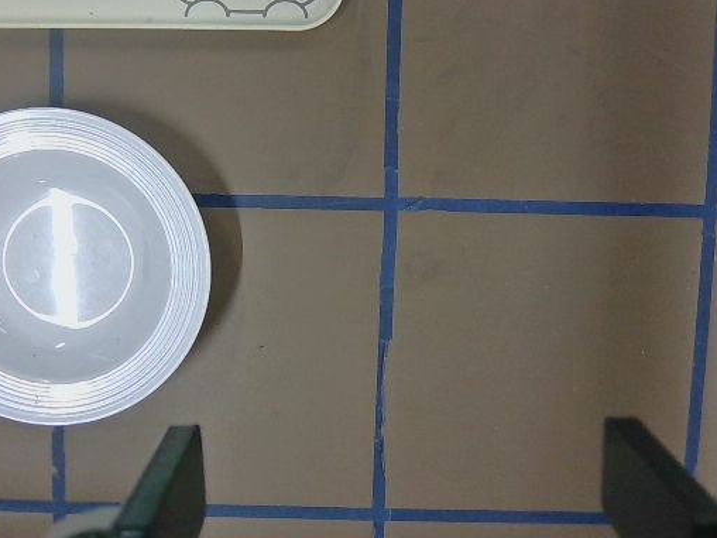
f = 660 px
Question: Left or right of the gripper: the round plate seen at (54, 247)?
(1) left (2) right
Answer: (1) left

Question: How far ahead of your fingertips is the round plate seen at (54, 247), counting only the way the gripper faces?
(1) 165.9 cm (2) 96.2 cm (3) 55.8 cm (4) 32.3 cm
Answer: (4) 32.3 cm

